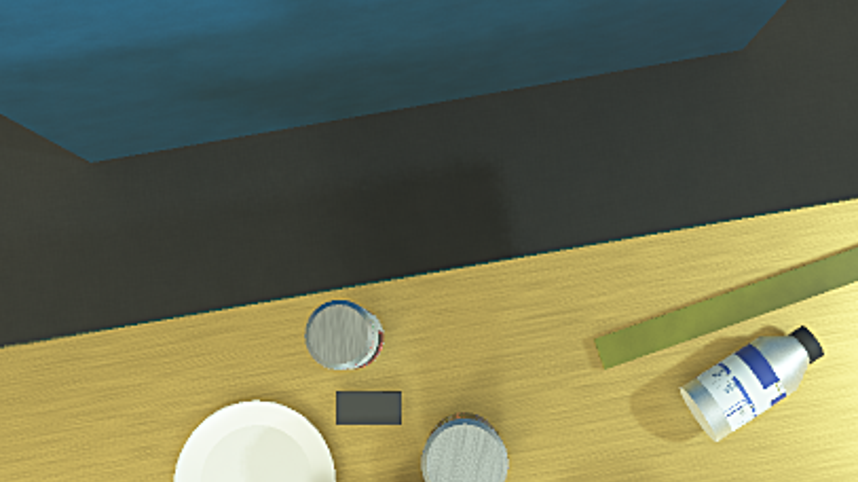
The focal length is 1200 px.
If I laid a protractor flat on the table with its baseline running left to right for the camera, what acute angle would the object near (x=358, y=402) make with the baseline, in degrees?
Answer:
Approximately 0 deg
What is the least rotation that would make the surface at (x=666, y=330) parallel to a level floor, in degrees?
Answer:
Approximately 1 deg
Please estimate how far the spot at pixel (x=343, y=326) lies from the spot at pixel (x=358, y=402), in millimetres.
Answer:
Approximately 135 millimeters
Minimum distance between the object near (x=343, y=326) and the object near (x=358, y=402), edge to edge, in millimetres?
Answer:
Approximately 19 millimeters
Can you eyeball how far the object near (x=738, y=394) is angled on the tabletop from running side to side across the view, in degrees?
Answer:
Approximately 32 deg
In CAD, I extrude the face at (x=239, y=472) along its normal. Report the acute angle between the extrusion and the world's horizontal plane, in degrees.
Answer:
Approximately 90 deg
